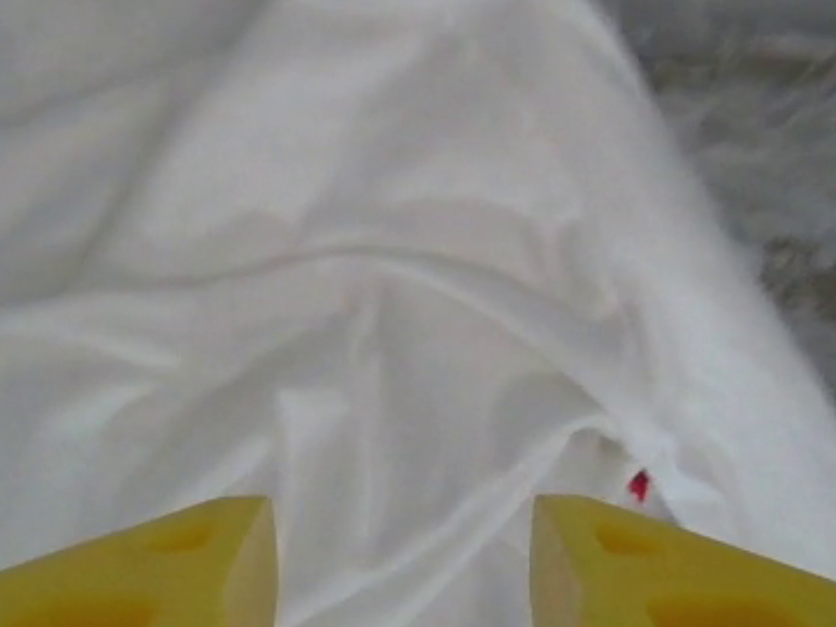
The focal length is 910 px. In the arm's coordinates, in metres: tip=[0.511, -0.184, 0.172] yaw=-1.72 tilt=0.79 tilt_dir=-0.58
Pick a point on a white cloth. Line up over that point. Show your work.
White cloth: pixel (333, 179)
Going straight down, the gripper lands at: (171, 483)
Error right in the picture ≈ 0.043 m
Error up in the picture ≈ 0.084 m
Picture right, in the arm's axes = (cos(yaw), sin(yaw)) = (cos(-1.72), sin(-1.72)) = (-0.149, -0.989)
Picture up, in the arm's axes = (-sin(yaw), cos(yaw)) = (0.989, -0.149)
Move = error right · picture right + error up · picture up = 0.043 · (-0.149, -0.989) + 0.084 · (0.989, -0.149) = (0.077, -0.055) m
New position = tip + move = (0.511, -0.184) + (0.077, -0.055) = (0.588, -0.239) m
Distance to move = √(0.077² + (-0.055)²) = 0.095 m
Lined up before the move (within 0.02 m)? 0.095 ≥ 0.02, so no
